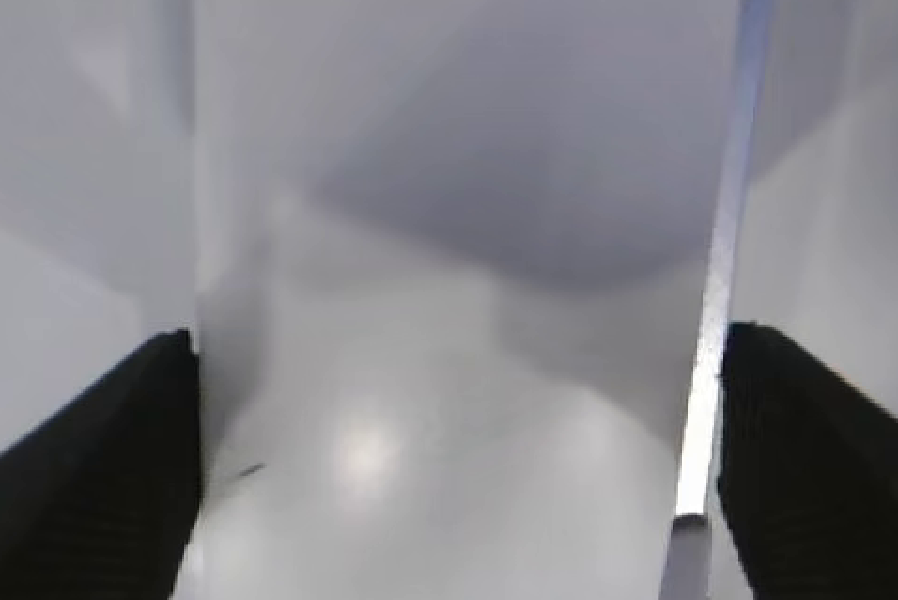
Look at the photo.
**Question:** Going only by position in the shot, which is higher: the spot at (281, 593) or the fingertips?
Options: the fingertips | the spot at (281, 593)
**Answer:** the fingertips

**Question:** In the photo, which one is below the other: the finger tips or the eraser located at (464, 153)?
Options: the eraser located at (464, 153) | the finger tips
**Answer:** the finger tips

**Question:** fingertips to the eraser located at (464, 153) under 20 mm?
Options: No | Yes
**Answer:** No

